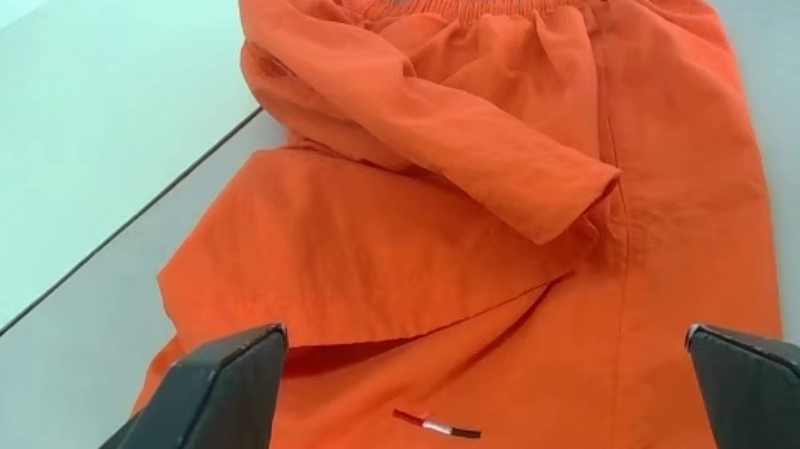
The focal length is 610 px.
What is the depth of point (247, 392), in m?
0.08
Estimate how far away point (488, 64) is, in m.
0.34
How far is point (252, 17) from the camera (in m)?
0.30
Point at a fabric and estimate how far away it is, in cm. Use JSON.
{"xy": [513, 193], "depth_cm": 23.4}
